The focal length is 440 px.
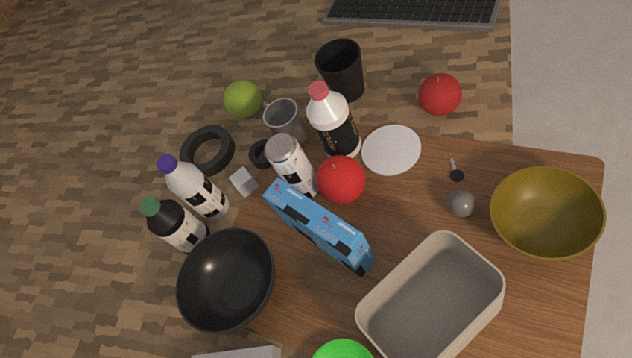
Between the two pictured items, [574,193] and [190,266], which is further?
[190,266]

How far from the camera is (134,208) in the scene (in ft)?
2.864

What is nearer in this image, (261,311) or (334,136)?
(261,311)

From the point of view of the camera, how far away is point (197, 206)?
2.463 feet

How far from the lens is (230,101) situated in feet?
2.801

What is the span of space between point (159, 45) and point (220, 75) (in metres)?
0.258

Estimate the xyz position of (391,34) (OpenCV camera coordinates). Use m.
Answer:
(0.155, -0.296, 0.896)

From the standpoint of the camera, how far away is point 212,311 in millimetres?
690

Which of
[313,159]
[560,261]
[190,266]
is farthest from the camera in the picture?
[313,159]

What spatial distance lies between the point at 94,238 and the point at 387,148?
598 millimetres

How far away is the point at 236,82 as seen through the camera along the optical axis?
2.838 ft

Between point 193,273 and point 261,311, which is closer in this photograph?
point 261,311

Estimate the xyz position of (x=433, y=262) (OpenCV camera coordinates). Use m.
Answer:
(0.170, 0.121, 0.634)

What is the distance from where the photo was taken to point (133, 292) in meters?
0.773

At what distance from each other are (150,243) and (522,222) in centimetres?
63.8

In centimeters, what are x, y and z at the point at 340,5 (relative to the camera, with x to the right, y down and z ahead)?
(5.4, -38.5, 97.0)

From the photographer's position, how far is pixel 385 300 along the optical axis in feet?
2.015

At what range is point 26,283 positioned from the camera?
0.860 metres

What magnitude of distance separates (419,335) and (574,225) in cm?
25.9

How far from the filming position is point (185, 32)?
44.31 inches

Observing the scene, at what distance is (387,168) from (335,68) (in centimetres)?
23.5

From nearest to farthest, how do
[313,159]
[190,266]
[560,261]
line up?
[560,261], [190,266], [313,159]

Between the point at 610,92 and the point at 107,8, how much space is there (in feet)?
5.771
